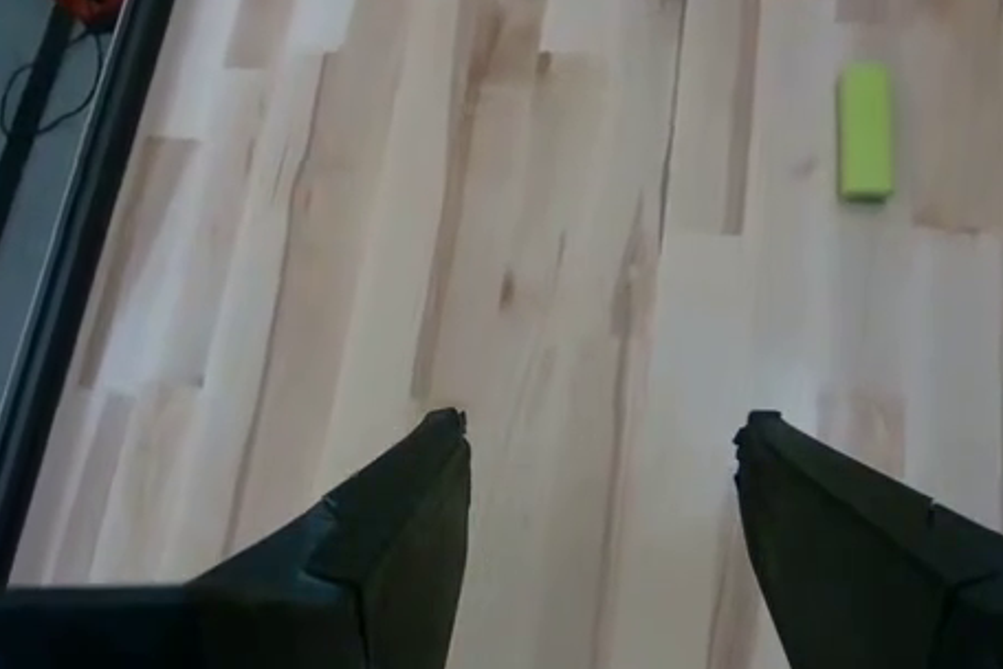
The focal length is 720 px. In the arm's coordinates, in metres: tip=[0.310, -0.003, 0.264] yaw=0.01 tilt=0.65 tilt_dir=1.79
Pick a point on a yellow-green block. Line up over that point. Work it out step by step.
Yellow-green block: pixel (865, 86)
Where the gripper would land: (648, 501)
Gap right in the picture ≈ 0.129 m
Gap up in the picture ≈ 0.217 m
Picture right, in the arm's axes = (cos(yaw), sin(yaw)) = (cos(0.01), sin(0.01)) = (1.000, 0.010)
Picture up, in the arm's axes = (-sin(yaw), cos(yaw)) = (-0.010, 1.000)
Move = gap right * picture right + gap up * picture up = 0.129 * (1.000, 0.010) + 0.217 * (-0.010, 1.000) = (0.127, 0.218) m
New position = tip + move = (0.310, -0.003) + (0.127, 0.218) = (0.437, 0.215) m
Length of the move = sqrt(0.127^2 + 0.218^2) = 0.252 m
Already lined up (within 0.02 m)? 0.252 >= 0.02, so no
